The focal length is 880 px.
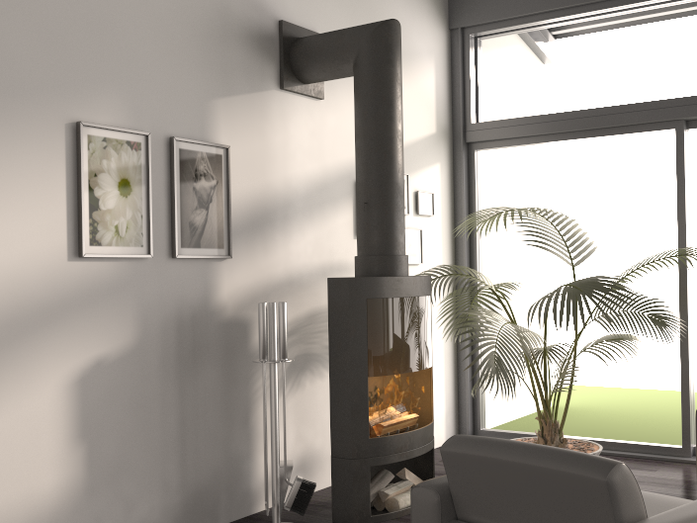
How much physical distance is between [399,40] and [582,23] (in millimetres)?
3726

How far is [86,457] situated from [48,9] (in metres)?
1.88

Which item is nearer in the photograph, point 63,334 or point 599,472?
point 599,472

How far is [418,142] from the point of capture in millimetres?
6143

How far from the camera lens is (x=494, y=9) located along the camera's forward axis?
6.33m

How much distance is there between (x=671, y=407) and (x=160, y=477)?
5297mm

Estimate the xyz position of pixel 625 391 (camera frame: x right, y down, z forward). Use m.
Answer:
(2.85, 1.33, 8.95)

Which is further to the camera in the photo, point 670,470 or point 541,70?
point 541,70

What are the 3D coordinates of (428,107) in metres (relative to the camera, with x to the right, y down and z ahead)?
(0.57, -1.10, 6.27)

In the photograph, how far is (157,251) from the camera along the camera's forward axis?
412 centimetres

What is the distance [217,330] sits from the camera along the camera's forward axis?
4438 millimetres

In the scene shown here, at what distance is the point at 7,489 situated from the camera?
3446 millimetres

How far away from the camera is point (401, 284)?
4.53 meters

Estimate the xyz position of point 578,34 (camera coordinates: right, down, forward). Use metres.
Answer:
(2.11, -2.08, 7.98)

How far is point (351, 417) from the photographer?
4.35 m

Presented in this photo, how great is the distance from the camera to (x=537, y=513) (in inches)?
104

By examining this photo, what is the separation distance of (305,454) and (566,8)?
3.52m

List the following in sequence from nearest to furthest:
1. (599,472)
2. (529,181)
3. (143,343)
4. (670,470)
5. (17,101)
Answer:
(599,472), (17,101), (143,343), (670,470), (529,181)

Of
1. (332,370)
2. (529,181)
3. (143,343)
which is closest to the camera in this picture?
(143,343)

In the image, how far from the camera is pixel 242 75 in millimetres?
4642

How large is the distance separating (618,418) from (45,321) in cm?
519

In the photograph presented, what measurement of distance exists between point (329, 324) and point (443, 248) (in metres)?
2.17
